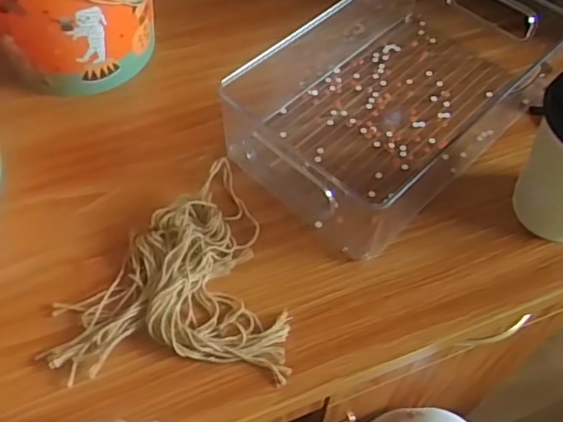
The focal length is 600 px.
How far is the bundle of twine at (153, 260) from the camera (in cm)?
41.6
